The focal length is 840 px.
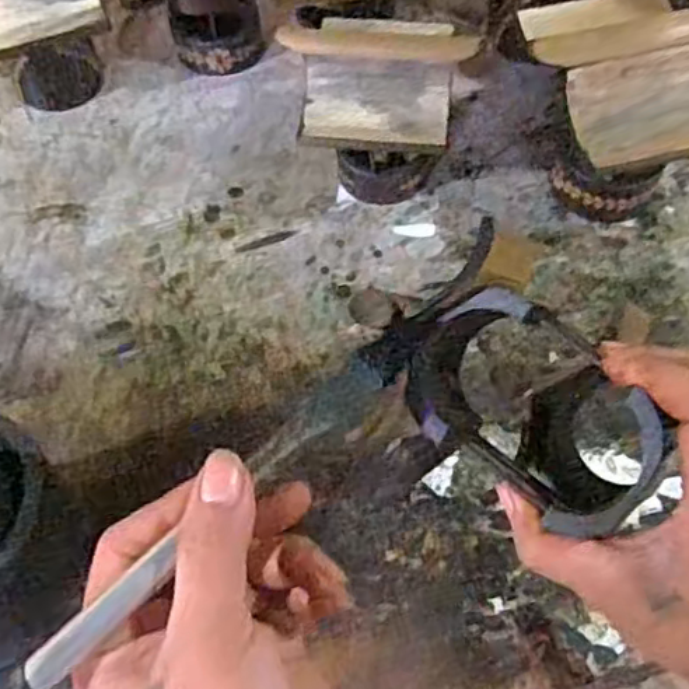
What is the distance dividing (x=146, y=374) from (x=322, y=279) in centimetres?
13.2

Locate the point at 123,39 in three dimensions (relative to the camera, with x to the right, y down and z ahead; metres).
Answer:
(-0.183, -0.257, 0.719)

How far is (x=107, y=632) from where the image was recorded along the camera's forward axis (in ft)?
0.999

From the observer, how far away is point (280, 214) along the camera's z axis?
0.617 metres

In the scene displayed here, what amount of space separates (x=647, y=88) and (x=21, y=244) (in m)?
0.438

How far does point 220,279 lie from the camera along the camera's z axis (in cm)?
59.0

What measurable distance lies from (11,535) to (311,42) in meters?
0.340

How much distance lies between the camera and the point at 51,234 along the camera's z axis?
0.618m

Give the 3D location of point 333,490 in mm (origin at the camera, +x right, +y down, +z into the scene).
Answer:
(-5, 85, 499)

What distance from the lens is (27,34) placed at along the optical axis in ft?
2.003

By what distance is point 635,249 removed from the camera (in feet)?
1.892

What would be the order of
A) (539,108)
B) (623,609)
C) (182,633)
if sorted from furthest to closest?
(539,108) > (623,609) > (182,633)

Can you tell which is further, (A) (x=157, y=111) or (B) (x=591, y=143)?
(A) (x=157, y=111)

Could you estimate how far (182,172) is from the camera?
643 millimetres

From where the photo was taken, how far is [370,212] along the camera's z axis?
24.21 inches

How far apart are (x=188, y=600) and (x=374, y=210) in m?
0.384

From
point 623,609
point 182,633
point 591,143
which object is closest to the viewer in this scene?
point 182,633

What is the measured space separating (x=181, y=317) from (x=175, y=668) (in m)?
0.325

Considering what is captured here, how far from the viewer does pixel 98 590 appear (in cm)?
31.3

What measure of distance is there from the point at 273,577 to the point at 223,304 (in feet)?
0.939

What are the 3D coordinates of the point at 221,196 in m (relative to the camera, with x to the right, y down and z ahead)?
(-0.089, -0.110, 0.628)

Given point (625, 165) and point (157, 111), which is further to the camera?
point (157, 111)

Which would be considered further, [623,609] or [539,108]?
[539,108]
